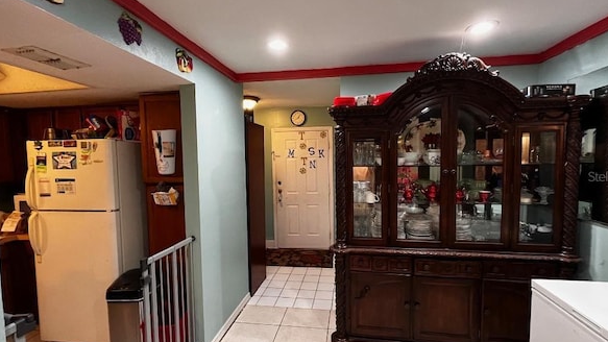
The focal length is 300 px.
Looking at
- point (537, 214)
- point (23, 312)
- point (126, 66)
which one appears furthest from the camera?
point (23, 312)

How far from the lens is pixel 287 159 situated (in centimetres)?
476

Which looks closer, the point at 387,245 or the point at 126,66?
the point at 126,66

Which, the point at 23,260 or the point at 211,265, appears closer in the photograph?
the point at 211,265

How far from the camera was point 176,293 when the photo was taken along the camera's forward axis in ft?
7.01

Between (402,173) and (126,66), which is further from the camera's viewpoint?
(402,173)

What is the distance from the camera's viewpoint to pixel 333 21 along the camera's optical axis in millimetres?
1877

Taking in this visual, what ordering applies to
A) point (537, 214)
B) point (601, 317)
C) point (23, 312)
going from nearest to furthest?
point (601, 317)
point (537, 214)
point (23, 312)

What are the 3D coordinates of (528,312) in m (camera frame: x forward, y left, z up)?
(2.03, -1.59, -1.00)

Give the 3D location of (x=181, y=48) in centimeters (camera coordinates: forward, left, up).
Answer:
(211, 85, 85)

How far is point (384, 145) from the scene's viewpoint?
2.28 meters

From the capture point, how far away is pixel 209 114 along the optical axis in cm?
246

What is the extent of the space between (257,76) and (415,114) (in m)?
1.60

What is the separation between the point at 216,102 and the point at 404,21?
1.61 metres

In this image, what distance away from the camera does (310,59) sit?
2584 mm

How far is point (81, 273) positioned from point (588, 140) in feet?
13.0

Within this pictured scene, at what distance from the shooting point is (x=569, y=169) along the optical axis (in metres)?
1.97

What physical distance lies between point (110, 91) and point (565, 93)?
135 inches

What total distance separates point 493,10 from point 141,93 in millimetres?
2629

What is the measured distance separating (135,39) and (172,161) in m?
1.04

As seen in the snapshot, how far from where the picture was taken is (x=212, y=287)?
97.6 inches

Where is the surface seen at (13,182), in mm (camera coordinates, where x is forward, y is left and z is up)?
(3166, 3011, -126)

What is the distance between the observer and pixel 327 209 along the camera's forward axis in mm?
4703
